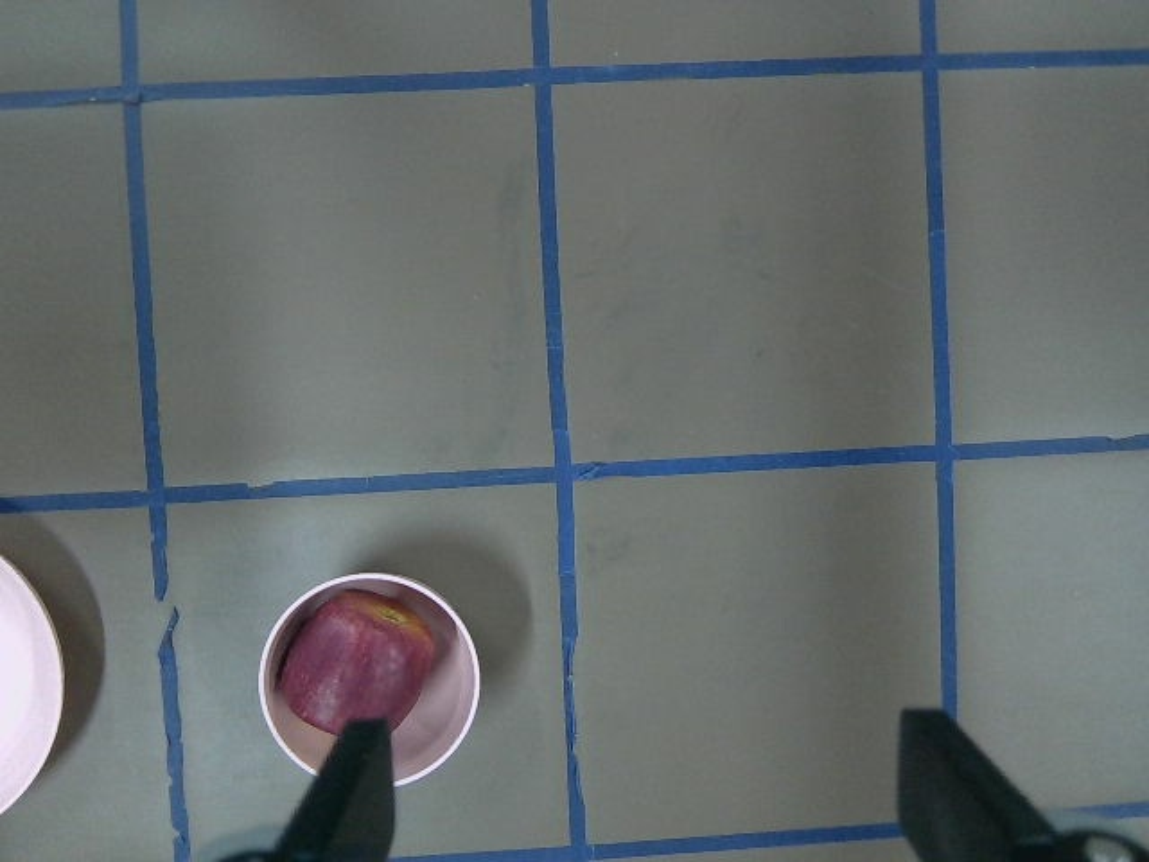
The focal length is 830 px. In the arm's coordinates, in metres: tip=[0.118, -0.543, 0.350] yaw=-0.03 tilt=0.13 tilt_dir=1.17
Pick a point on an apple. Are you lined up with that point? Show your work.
Apple: pixel (356, 663)
Where the gripper would land: (577, 538)
Error right in the picture ≈ -0.125 m
Error up in the picture ≈ -0.062 m
Picture right, in the arm's axes = (cos(yaw), sin(yaw)) = (cos(-0.03), sin(-0.03)) = (1.000, -0.030)
Picture up, in the arm's axes = (-sin(yaw), cos(yaw)) = (0.030, 1.000)
Move = error right × picture right + error up × picture up = -0.125 × (1.000, -0.030) + (-0.062) × (0.030, 1.000) = (-0.127, -0.058) m
New position = tip + move = (0.118, -0.543) + (-0.127, -0.058) = (-0.009, -0.601) m
Length of the move = √((-0.127)² + (-0.058)²) = 0.140 m
Lined up (within 0.02 m)? 0.140 ≥ 0.02, so no
